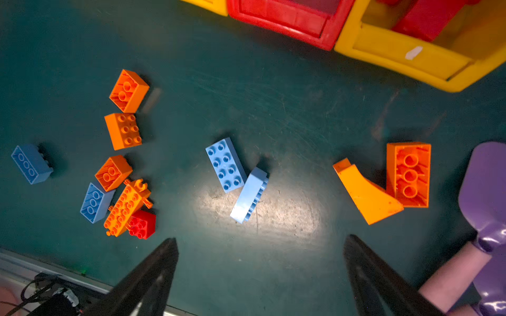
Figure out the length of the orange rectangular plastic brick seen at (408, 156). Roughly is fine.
7 cm
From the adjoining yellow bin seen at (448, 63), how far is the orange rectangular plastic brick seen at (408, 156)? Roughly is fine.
9 cm
